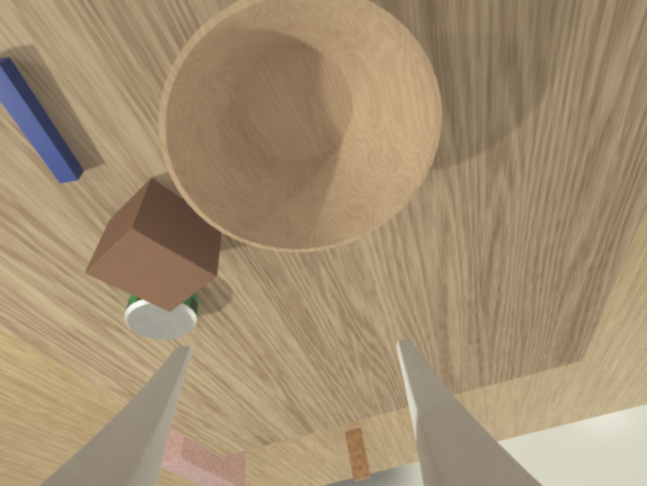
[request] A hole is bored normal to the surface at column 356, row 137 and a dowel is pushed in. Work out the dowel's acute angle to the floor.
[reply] 35°.
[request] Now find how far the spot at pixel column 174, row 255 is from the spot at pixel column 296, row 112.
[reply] 170 mm.
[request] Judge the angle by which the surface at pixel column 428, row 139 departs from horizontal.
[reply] 65°.
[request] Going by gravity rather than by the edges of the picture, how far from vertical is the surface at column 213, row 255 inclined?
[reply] 0°.
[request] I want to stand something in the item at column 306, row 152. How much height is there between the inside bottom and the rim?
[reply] 78 mm.
